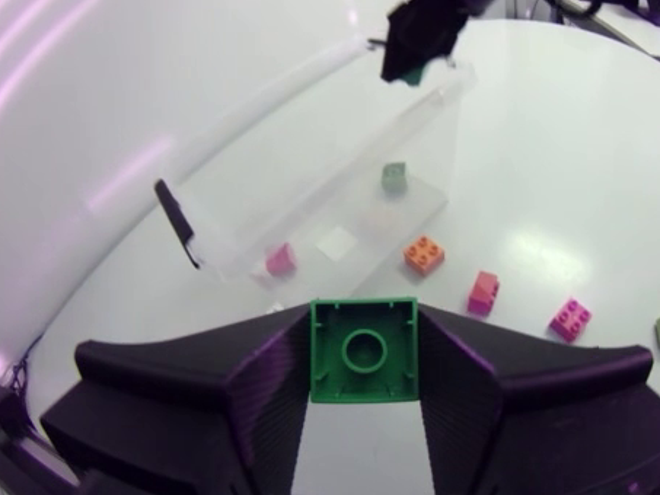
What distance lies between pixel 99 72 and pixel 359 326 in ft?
1.881

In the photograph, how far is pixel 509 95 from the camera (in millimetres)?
472

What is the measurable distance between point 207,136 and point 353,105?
0.630 feet

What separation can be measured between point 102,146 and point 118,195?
0.102m

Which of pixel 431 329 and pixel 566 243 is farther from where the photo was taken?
pixel 566 243

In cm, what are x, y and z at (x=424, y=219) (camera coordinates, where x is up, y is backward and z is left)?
(3.3, -37.8, -11.2)

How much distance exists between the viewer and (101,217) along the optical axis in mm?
520

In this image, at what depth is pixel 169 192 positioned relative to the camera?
25.3 cm

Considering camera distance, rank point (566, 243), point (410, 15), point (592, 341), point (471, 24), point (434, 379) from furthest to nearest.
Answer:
point (471, 24) > point (566, 243) > point (592, 341) > point (410, 15) > point (434, 379)

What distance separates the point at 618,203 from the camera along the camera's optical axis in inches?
11.80

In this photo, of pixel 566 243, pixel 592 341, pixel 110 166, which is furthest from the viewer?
pixel 110 166

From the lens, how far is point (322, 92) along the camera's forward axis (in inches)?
14.36

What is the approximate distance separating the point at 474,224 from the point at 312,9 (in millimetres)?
565

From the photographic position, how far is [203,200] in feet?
1.102

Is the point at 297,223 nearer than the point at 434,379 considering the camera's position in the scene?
No

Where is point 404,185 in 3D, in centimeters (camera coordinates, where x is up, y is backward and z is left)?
(5.8, -29.9, -6.9)

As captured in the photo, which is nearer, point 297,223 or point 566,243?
point 297,223

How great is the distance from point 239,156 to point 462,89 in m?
0.237

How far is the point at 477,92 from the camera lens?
19.59 inches

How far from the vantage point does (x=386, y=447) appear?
256mm

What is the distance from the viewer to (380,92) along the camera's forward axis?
0.402m

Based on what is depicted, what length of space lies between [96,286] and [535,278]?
694mm

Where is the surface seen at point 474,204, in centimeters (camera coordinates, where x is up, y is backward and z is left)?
(5.1, -37.2, -17.5)
